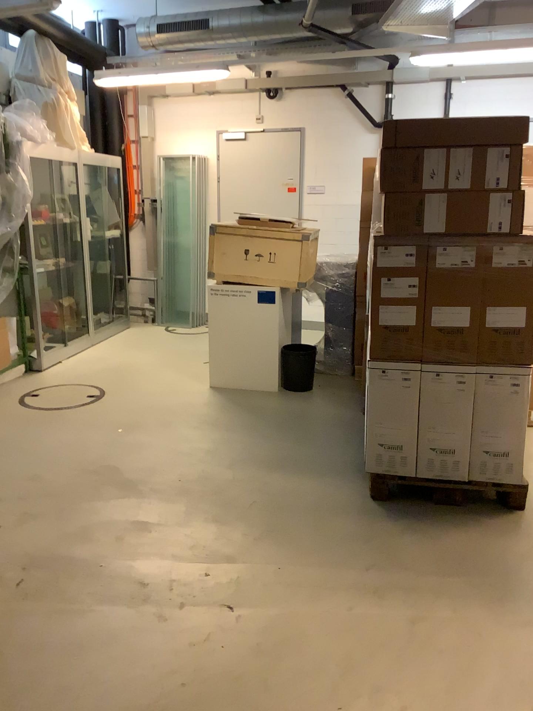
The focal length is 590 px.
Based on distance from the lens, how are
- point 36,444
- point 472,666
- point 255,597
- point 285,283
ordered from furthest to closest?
point 285,283 > point 36,444 > point 255,597 > point 472,666

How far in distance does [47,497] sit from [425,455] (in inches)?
78.5

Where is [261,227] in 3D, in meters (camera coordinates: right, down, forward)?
(-0.04, -0.97, 4.78)

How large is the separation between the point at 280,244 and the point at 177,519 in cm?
253

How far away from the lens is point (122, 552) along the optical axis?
2.65m

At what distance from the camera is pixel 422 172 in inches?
109

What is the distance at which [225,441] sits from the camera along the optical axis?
387cm

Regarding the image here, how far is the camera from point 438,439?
3021 mm

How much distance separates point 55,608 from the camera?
2301mm

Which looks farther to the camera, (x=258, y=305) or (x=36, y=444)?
(x=258, y=305)

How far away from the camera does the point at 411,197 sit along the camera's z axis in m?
2.80

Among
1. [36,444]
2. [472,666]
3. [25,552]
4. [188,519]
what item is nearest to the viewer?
[472,666]

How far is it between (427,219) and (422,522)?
4.82 feet

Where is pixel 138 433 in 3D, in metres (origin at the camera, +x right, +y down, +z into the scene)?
(-0.85, 0.58, 3.99)

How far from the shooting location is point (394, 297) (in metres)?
2.93

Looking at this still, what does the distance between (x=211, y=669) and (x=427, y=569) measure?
1035 millimetres

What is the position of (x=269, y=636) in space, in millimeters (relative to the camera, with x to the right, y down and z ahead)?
(14, 1049, 2150)

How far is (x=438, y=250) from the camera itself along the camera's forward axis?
9.28 ft

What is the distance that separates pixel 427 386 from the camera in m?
2.95

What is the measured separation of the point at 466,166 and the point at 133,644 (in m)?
2.43

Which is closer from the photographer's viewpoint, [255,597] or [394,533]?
[255,597]

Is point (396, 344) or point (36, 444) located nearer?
point (396, 344)

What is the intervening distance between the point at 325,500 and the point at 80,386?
2623 millimetres
